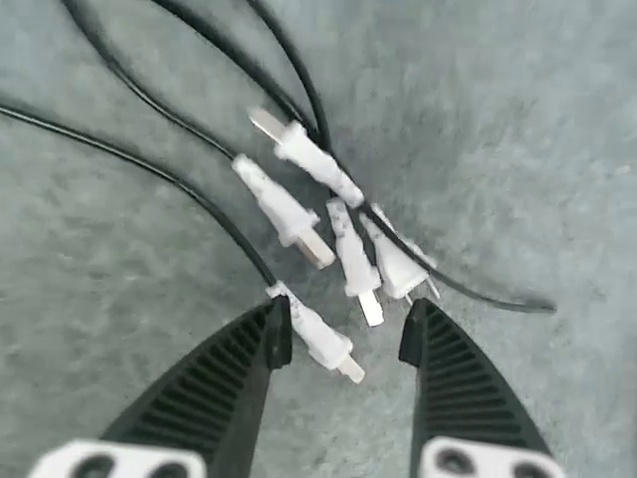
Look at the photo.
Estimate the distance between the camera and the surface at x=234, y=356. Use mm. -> Roughly 106 mm
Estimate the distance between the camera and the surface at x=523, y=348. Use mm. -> Roughly 228 mm
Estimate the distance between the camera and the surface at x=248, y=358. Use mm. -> Roughly 105 mm
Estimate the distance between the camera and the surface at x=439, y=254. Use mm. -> Roughly 211 mm
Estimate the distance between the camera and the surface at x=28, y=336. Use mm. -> Roughly 166 mm
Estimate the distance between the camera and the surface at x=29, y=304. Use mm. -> Roughly 165 mm
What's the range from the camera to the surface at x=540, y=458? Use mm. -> Roughly 74 mm
